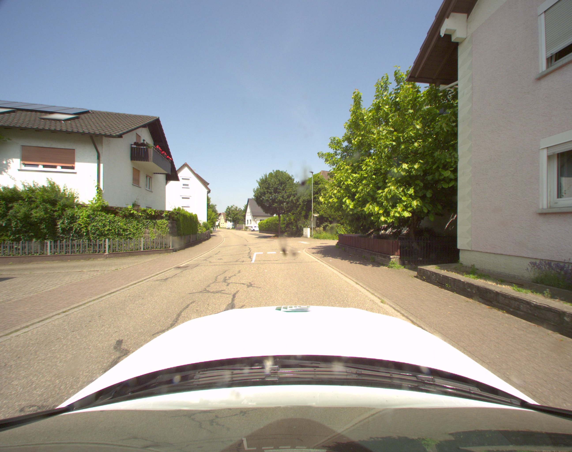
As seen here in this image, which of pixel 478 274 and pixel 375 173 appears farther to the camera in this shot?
pixel 375 173

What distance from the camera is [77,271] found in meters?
7.41

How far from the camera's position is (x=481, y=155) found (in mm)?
5394

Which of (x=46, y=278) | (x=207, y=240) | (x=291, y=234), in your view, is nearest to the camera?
(x=46, y=278)

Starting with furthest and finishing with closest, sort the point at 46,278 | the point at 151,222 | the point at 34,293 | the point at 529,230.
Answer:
the point at 151,222, the point at 46,278, the point at 34,293, the point at 529,230

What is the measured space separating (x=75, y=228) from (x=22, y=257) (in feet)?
7.57

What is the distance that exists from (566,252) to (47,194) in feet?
54.5

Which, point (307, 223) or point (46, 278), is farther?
point (307, 223)

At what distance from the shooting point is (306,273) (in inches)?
268

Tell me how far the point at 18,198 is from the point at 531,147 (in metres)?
17.4

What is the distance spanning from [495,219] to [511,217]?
1.10 feet

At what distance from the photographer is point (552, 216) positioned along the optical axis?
4052 millimetres

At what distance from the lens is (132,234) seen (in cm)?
1157

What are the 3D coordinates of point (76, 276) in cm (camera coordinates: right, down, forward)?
(-677, 161, 677)

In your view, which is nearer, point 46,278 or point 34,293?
point 34,293

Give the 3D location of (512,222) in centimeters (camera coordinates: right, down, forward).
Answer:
(490, -6, 473)

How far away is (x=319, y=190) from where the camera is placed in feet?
89.2

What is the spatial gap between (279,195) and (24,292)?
65.4 ft

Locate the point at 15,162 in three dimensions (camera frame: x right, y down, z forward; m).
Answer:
(-14.98, -3.35, 11.67)

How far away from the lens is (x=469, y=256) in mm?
5714

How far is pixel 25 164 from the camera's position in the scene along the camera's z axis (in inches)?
466

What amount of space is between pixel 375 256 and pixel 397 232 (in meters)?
5.83

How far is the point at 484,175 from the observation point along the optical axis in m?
5.30
